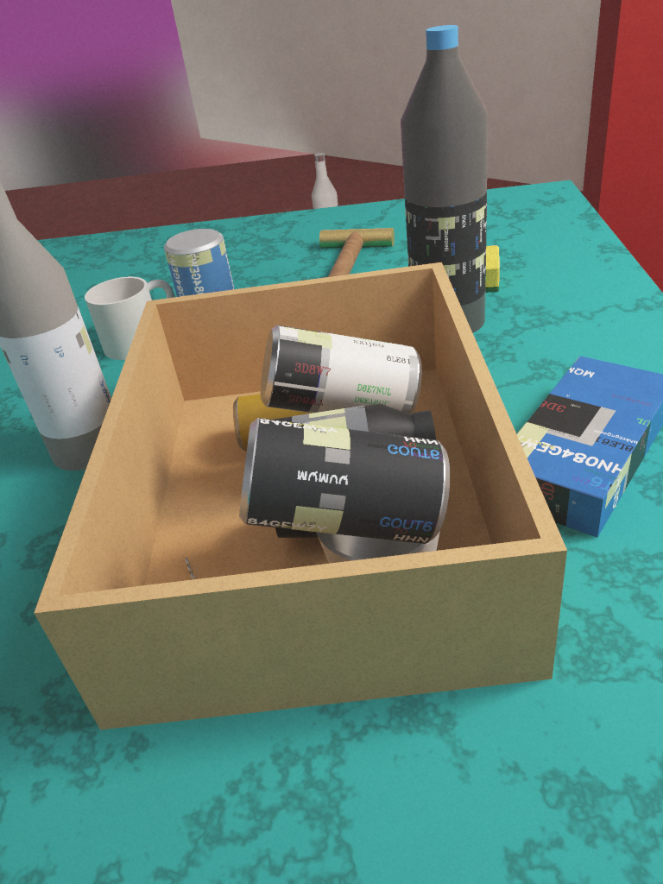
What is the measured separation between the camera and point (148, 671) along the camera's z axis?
437 mm

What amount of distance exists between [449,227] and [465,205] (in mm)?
27

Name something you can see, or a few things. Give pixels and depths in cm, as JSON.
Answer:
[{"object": "box", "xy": [592, 438], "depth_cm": 58.7}]

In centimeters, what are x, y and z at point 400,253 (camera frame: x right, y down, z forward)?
(10.0, -27.6, 104.0)

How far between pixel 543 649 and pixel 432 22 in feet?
13.71

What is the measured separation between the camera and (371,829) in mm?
402

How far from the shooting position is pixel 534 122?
147.13 inches

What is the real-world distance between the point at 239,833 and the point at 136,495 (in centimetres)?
26.7

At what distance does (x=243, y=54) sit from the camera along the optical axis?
4902 mm

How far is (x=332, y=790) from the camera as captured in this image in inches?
16.61

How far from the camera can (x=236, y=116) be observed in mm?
5258

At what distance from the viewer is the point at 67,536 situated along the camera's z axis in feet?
1.47

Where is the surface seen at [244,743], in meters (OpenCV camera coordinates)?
(-0.055, 0.192, 0.452)

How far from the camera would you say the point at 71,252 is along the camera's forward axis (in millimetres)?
1206

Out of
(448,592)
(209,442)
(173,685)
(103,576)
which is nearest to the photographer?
(448,592)

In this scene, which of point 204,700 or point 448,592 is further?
point 204,700

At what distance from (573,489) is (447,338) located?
19.3 centimetres

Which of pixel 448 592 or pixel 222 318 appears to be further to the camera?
pixel 222 318
